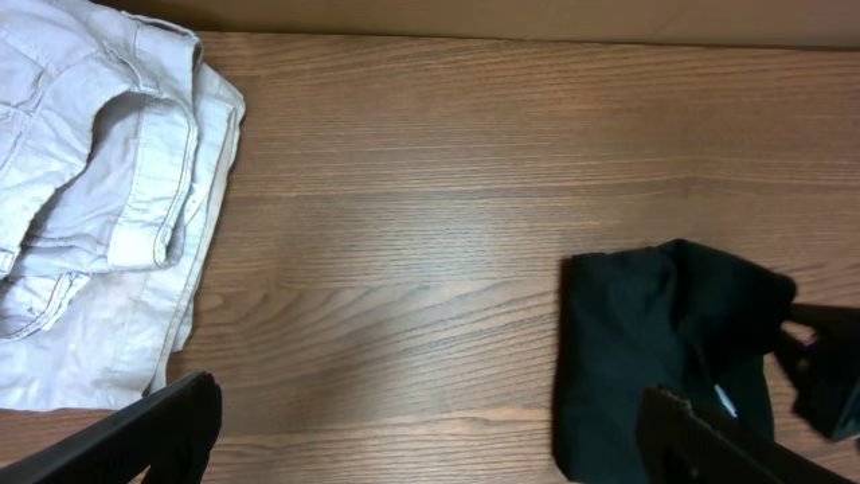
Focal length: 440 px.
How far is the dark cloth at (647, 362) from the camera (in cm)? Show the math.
Actual size: about 19.4 cm
Opposite edges: (559, 357), (762, 369)
Apparent size = sqrt((762 - 559)^2 + (369 - 357)^2) = 203 px
Distance from the camera = focal length * actual size / apparent size = 440 * 19.4 / 203 = 42.0 cm
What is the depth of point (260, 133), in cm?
41.5
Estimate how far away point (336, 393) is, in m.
0.39
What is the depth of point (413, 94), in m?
0.44
